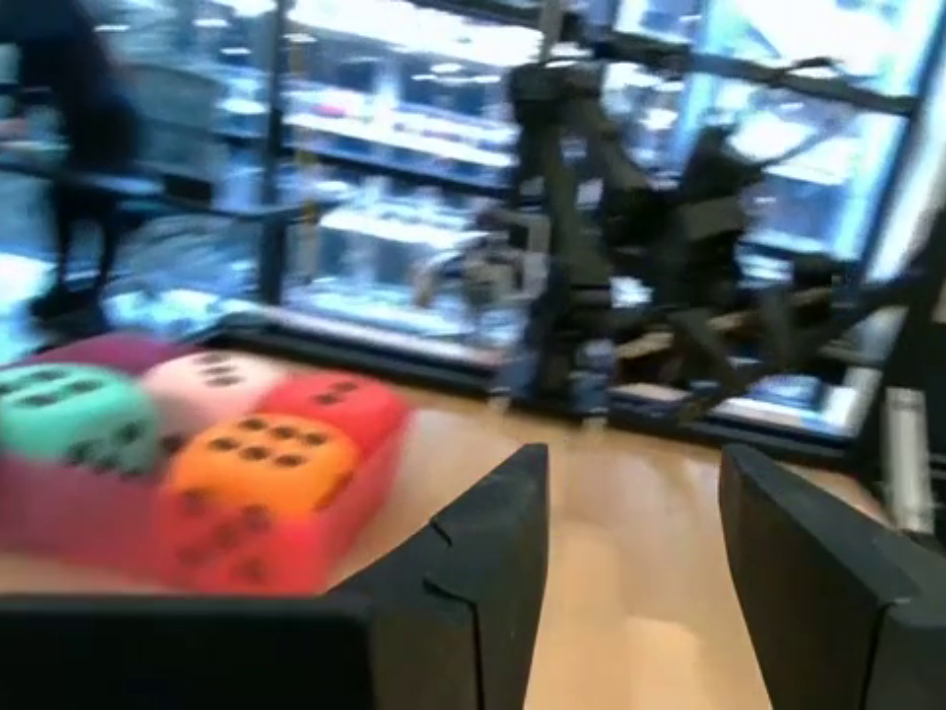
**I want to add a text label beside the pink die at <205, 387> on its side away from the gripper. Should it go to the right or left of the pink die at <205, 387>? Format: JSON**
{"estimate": "left"}

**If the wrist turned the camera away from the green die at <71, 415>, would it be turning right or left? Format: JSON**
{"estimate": "right"}

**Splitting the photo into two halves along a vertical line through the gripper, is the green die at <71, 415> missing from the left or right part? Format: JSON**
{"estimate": "right"}

